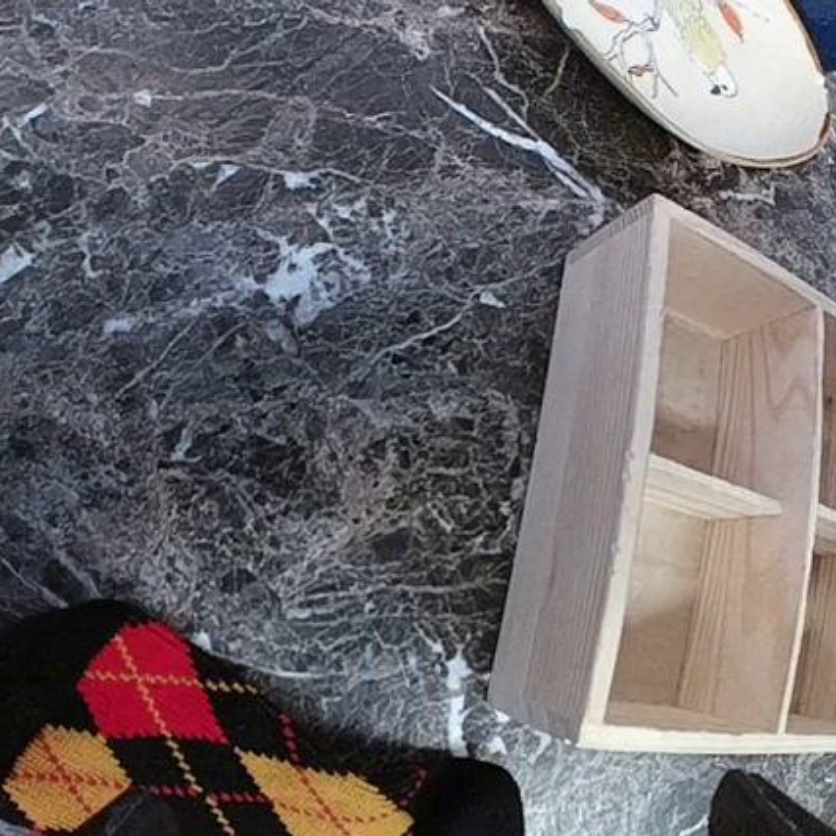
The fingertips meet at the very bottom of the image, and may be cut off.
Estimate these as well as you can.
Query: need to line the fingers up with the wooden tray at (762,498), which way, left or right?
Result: right
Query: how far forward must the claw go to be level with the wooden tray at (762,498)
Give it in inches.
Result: roughly 4.7 in
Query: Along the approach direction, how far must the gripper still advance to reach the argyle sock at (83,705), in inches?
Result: roughly 2.1 in
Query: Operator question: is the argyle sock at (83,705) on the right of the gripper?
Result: nope
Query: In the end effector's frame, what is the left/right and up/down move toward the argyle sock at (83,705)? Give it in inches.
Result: left by 3.7 in / down by 1.3 in
